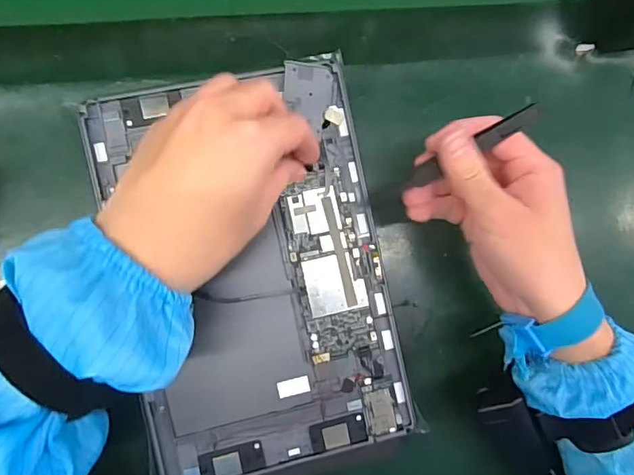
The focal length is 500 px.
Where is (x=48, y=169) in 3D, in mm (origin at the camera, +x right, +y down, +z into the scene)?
(-177, -45, 346)

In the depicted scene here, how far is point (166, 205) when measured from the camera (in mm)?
221

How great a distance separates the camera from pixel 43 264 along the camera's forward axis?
0.677ft

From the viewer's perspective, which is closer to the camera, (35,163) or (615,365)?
(615,365)

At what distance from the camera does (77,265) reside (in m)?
0.21

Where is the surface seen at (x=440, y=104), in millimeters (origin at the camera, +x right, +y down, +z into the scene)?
(93, -100, 370)

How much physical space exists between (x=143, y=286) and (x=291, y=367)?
14.6cm

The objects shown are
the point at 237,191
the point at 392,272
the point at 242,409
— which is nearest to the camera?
the point at 237,191

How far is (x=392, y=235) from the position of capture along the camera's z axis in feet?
1.19

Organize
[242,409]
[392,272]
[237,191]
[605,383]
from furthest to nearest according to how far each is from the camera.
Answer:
1. [392,272]
2. [242,409]
3. [605,383]
4. [237,191]

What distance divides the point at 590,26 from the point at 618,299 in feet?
0.70

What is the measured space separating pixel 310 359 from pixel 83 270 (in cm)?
16.6

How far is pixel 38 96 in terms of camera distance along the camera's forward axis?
347 millimetres

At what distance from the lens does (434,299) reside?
14.38 inches

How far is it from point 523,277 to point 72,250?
221mm

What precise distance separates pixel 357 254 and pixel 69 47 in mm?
237

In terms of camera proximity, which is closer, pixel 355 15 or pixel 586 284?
pixel 586 284

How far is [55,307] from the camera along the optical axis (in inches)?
7.83

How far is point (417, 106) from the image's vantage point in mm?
368

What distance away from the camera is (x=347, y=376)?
332mm

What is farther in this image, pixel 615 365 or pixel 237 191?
pixel 615 365

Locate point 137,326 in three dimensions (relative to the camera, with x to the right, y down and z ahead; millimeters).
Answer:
(-73, 37, 209)

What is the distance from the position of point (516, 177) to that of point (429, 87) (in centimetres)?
12.1
